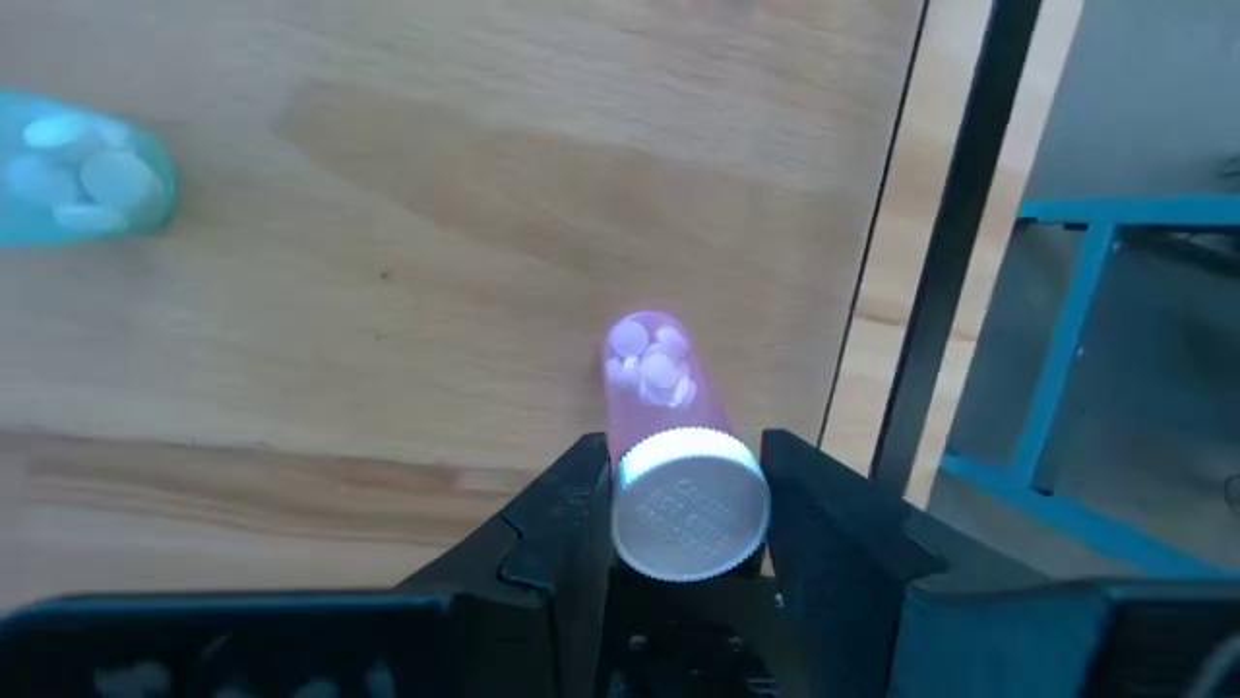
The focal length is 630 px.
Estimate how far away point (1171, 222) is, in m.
1.154
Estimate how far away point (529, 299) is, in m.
0.148
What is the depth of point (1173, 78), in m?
1.452
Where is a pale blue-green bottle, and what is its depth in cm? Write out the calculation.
Position in the image: (88, 175)
Endpoints: (89, 111), (89, 239)
Apparent size = 239 - 111 = 128 px
Real size: about 2.2 cm
Distance from the camera = focal length * real size / apparent size = 630 * 2.2 / 128 = 10.8 cm
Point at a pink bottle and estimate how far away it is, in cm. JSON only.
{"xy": [690, 495], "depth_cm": 9.3}
